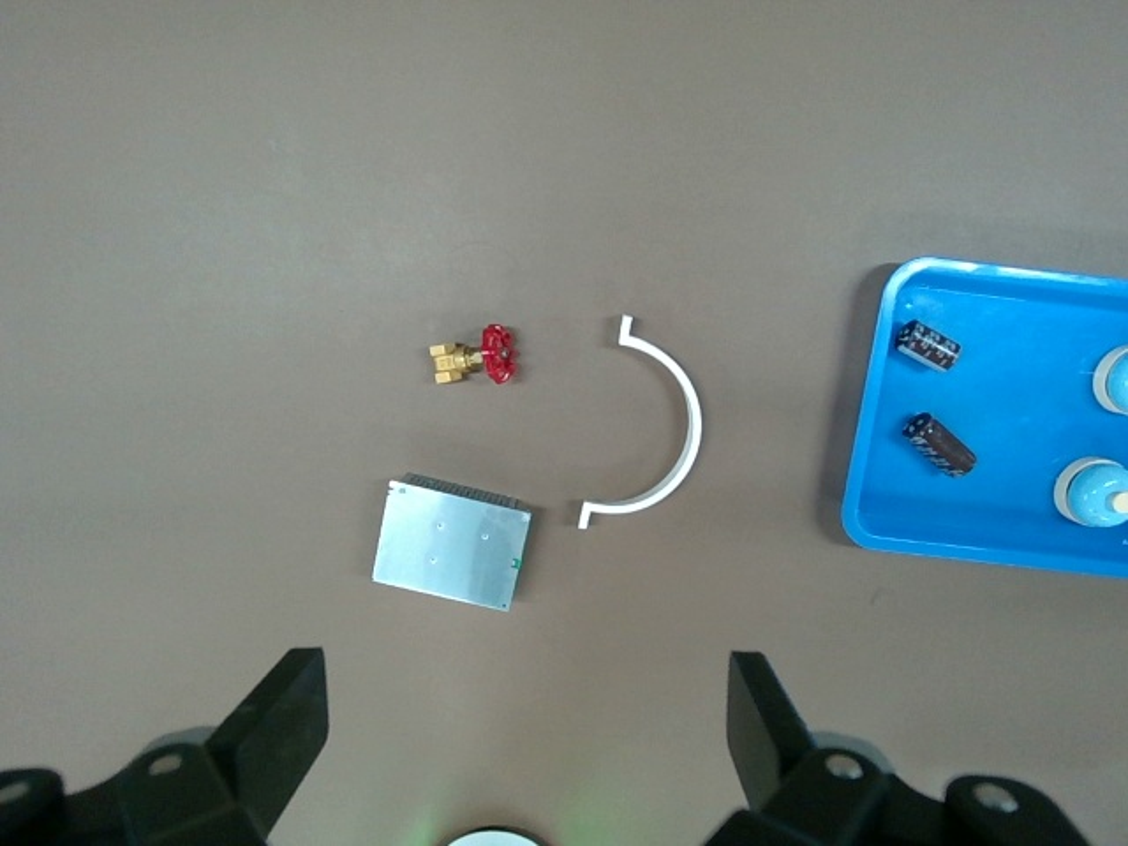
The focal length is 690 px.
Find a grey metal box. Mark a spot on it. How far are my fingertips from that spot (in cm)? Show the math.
Where the fingertips would meet: at (526, 688), depth ~ 16.4 cm
Grey metal box: at (452, 538), depth ~ 61.9 cm
Ahead = object depth - fingertip depth = 61.9 - 16.4 = 45.5 cm
Right of the fingertips ~ -9.6 cm
Down from the fingertips ~ 3.5 cm
Distance = sqrt(ahead**2 + right**2 + down**2) = sqrt(45.5**2 + (-9.6)**2 + 3.5**2) = 46.6 cm
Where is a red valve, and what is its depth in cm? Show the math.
Location: (499, 353)
Edge pixels: (498, 325), (498, 383)
Size in pixels = 383 - 325 = 58 px
Actual size ~ 5.0 cm
Distance = focal length * actual size / size in pixels = 690 * 5.0 / 58 = 59.5 cm
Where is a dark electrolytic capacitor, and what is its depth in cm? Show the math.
Location: (926, 432)
Edge pixels: (910, 419), (968, 471)
Size in pixels = sqrt((968 - 910)**2 + (471 - 419)**2) = 78 px
Actual size ~ 6.8 cm
Distance = focal length * actual size / size in pixels = 690 * 6.8 / 78 = 60.2 cm
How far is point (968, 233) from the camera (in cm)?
60.3
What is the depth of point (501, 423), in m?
0.639
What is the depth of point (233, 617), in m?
0.675
